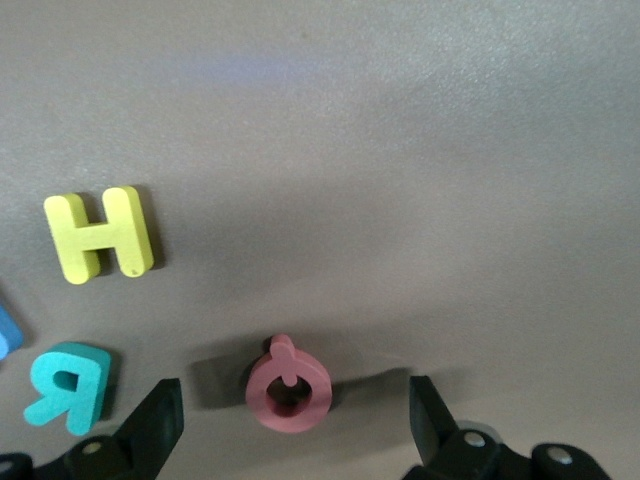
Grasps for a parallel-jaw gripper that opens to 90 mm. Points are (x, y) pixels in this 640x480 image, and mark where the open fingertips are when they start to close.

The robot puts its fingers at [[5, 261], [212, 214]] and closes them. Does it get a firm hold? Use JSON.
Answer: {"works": true}

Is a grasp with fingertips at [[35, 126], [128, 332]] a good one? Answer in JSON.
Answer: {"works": true}

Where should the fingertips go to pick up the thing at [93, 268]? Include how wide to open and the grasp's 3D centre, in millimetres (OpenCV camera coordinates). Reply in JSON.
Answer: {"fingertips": [[35, 241], [176, 222]], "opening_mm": 52, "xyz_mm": [-77, -3, 137]}

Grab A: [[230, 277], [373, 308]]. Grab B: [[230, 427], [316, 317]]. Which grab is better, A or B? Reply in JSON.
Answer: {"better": "B", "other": "misses"}

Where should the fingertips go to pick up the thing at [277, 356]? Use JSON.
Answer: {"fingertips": [[220, 377], [356, 395]]}

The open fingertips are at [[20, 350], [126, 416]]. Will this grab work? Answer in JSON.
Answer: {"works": true}

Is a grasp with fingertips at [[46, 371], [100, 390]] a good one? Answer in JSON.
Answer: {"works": false, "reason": "too_narrow"}

